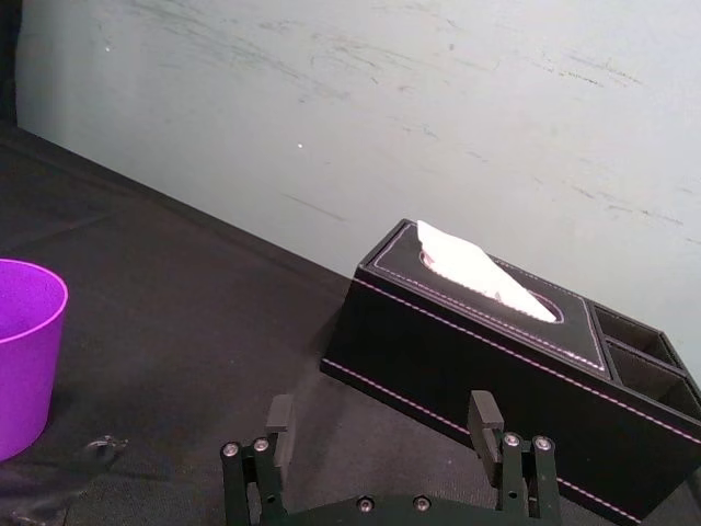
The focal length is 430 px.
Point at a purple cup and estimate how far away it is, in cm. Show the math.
Location: (33, 293)
Edge pixels: (33, 264), (33, 442)
Size in pixels = 442 - 264 = 178 px
Actual size: about 8.9 cm
Depth = focal length * actual size / size in pixels = 430 * 8.9 / 178 = 21.5 cm
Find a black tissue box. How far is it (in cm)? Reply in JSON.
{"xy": [595, 380], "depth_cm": 25.7}
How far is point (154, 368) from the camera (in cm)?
28.1
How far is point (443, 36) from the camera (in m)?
0.576
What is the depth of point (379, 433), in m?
0.294
